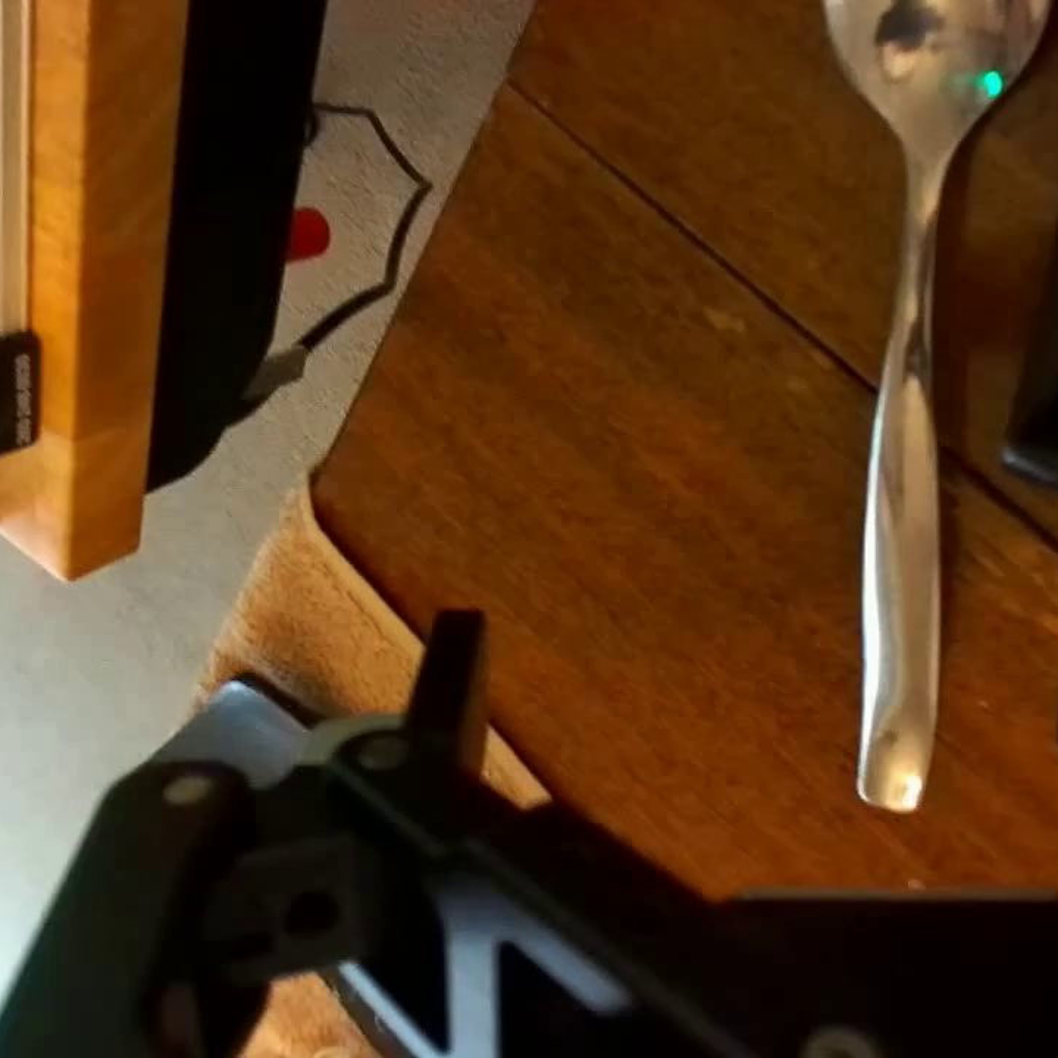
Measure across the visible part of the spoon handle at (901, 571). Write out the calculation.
Real span ≈ 14.2 cm
Edges: (895, 810), (914, 162)
Apparent span = √((914 − 895)² + (810 − 162)²) = 648 px
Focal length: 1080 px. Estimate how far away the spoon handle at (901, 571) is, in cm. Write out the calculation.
Depth = focal length × real span ÷ apparent span = 1080 × 14.2 ÷ 648 = 23.7 cm
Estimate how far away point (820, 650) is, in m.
0.248
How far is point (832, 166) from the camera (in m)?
0.207
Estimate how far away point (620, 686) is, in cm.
28.4
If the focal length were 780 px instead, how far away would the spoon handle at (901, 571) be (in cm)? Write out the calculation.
Depth = focal length × real span ÷ apparent span = 780 × 14.2 ÷ 648 = 17.1 cm
